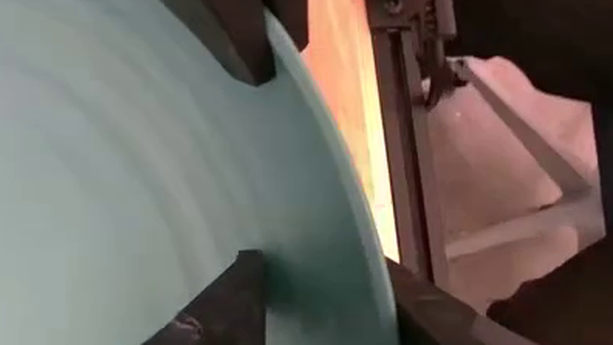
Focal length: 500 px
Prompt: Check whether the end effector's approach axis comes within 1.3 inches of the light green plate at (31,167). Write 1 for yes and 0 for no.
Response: 0

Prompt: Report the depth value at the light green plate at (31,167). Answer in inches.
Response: Approximately 5.1 inches.

